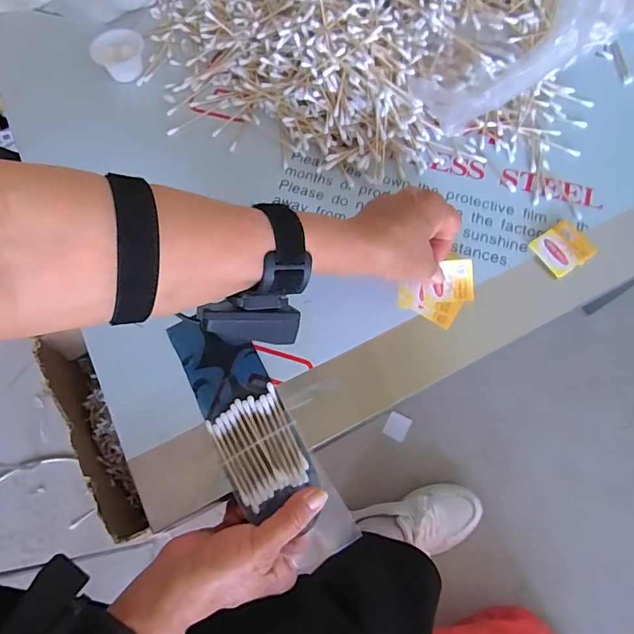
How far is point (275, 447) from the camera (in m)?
0.355
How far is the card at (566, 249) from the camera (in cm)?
41.2
